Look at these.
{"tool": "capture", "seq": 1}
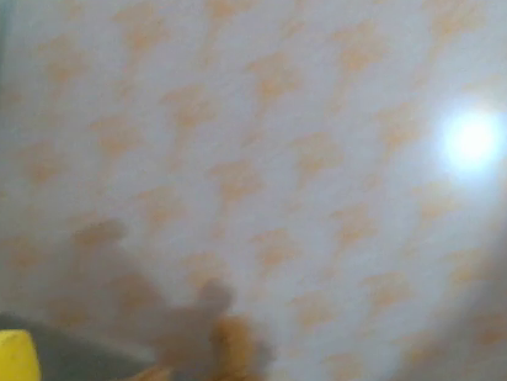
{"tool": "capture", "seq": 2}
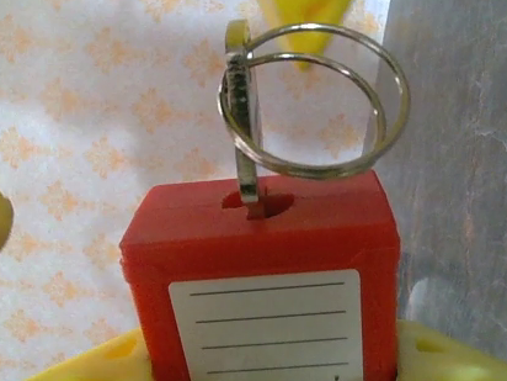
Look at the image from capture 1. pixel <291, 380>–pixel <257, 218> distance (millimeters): 231
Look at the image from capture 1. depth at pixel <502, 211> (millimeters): 520
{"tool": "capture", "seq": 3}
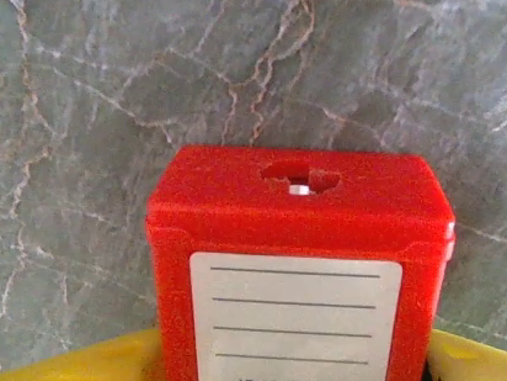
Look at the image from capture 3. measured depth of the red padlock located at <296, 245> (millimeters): 62
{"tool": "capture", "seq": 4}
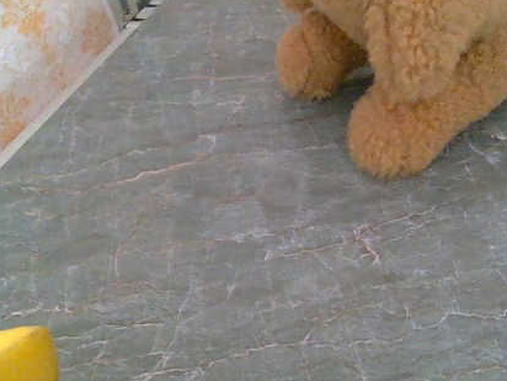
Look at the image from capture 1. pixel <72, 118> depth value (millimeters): 540
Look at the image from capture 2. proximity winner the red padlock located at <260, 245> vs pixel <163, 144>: red padlock located at <260, 245>
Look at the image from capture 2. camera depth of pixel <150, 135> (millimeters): 652
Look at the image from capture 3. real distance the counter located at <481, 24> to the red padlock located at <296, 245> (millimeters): 40
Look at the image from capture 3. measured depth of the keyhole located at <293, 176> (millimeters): 71
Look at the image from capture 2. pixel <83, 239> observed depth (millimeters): 711
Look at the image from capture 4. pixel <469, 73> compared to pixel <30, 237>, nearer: pixel <469, 73>
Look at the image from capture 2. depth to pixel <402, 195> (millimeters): 445
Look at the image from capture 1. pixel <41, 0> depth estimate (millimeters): 497
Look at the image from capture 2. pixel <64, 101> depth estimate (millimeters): 641
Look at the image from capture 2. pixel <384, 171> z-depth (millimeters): 518
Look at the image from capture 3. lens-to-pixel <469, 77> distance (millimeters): 68
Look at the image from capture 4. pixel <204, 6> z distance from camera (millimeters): 424
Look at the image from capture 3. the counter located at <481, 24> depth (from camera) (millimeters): 64
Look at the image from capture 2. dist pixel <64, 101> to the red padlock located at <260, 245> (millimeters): 640
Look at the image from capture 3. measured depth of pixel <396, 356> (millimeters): 68
